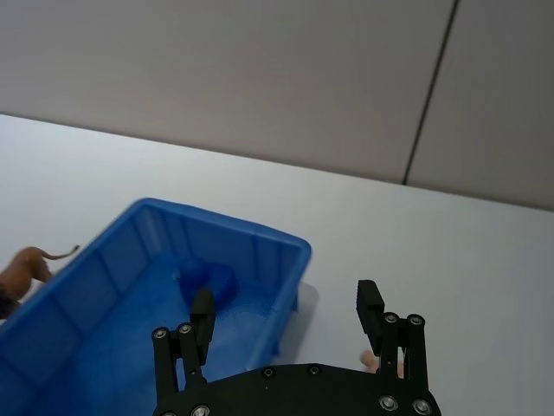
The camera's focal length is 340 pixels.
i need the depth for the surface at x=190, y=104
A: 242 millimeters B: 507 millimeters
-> B
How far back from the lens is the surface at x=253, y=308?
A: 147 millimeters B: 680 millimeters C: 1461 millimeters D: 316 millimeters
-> D
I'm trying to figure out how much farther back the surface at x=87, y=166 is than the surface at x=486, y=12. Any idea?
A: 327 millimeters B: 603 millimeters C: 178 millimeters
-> C
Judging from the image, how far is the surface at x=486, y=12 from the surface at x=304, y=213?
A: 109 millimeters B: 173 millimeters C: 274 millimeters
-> C
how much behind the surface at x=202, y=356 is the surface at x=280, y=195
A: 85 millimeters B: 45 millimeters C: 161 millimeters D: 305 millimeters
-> D
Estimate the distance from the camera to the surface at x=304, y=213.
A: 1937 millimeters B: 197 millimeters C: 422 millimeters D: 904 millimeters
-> C
